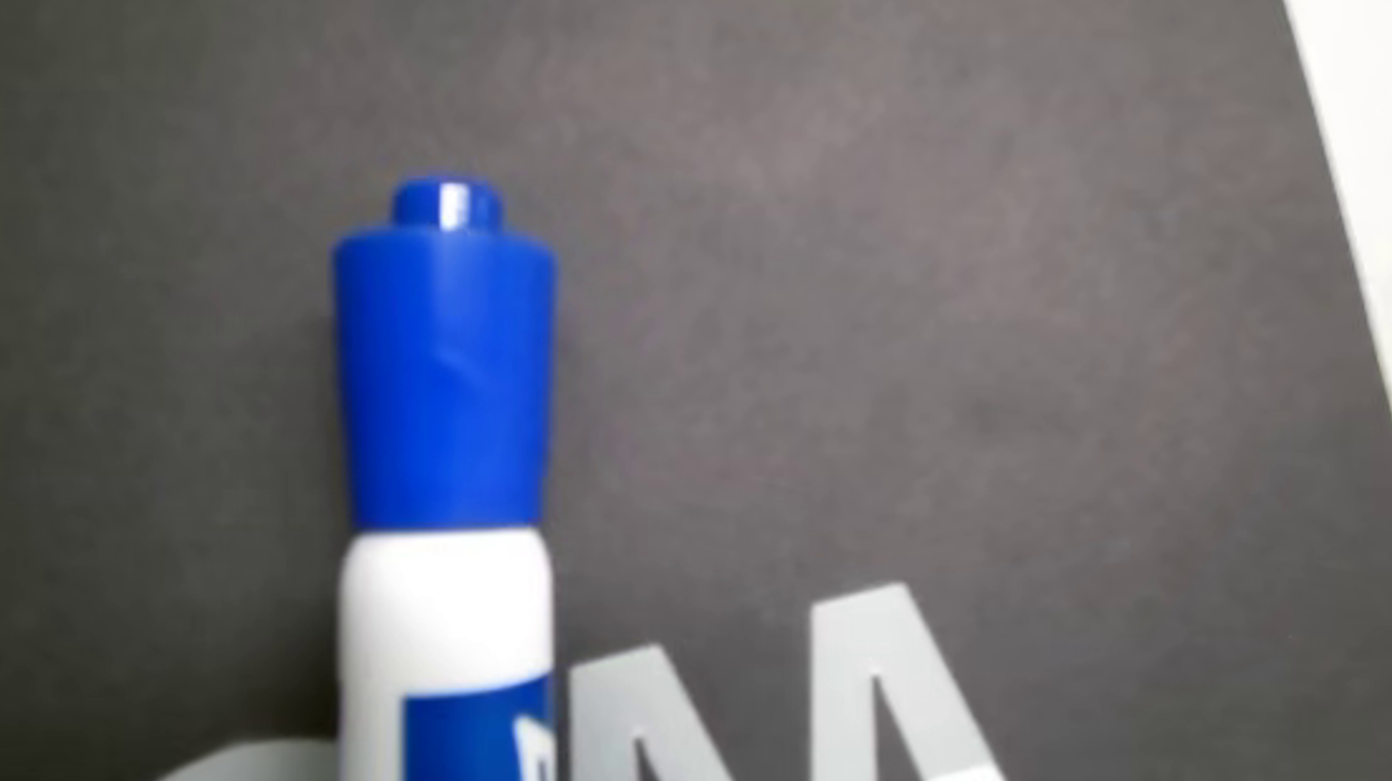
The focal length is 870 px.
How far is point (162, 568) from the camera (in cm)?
8.0
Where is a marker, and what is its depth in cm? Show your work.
Pixel: (443, 297)
Endpoints: (340, 610), (551, 608)
Size in the image = sqrt((551 - 340)**2 + (610 - 608)**2) = 211 px
Real size ~ 1.6 cm
Depth = focal length * real size / size in the image = 870 * 1.6 / 211 = 6.6 cm
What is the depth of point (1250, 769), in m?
0.09
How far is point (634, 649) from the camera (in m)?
0.08
